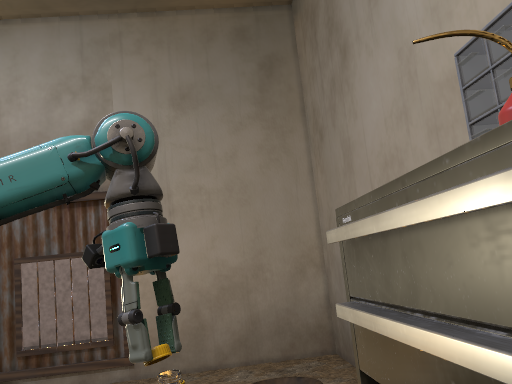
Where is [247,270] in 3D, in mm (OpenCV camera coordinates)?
(-54, 500, 2936)

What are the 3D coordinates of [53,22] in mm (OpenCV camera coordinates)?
(-1362, -1140, 3101)

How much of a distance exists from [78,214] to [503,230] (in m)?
2.888

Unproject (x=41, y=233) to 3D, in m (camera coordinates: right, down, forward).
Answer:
(-1.348, 0.261, 2.897)

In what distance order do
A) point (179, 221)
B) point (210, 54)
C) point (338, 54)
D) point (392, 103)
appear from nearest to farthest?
point (392, 103), point (338, 54), point (179, 221), point (210, 54)

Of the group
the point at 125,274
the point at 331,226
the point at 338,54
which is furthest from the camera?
the point at 331,226

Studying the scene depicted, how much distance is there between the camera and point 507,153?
361 millimetres

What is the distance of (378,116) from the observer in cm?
184.5

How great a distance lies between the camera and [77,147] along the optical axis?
0.519 metres

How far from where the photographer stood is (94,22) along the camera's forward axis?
3125 millimetres

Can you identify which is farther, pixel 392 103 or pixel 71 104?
pixel 71 104

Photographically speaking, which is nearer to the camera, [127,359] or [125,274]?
[125,274]

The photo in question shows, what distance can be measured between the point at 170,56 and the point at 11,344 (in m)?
2.074

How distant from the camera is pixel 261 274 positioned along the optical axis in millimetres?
2940

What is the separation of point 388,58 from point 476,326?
1.436 metres

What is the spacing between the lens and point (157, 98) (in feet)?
10.084

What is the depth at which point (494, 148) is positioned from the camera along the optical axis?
37.8cm

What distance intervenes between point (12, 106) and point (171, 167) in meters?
1.099

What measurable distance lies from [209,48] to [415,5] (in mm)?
1937

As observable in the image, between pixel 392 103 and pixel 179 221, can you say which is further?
pixel 179 221

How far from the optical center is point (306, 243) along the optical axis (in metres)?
2.997

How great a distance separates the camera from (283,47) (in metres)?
3.210

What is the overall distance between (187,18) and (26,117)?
49.46 inches
